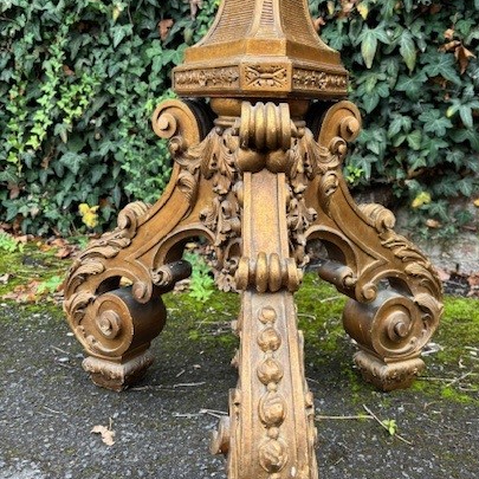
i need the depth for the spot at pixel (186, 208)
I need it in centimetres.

130.1 centimetres

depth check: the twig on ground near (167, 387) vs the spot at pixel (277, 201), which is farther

the twig on ground near (167, 387)

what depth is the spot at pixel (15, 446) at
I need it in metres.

1.259 metres

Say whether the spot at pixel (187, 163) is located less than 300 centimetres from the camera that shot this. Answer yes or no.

yes

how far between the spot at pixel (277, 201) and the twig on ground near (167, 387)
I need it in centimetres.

44.1 centimetres

